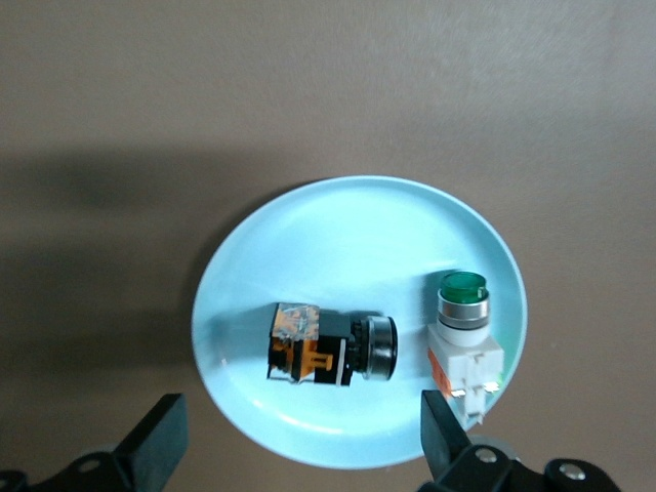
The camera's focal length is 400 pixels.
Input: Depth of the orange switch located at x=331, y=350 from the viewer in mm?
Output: About 201 mm from the camera.
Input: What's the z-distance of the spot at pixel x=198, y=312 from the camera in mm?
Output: I'd estimate 213 mm.
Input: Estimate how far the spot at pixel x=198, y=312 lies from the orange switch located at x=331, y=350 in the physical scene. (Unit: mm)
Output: Approximately 75 mm.
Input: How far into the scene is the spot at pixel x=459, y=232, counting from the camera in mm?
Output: 212 mm or so.
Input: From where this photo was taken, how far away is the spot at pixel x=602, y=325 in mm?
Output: It's about 246 mm away.
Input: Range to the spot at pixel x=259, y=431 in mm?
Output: About 242 mm.
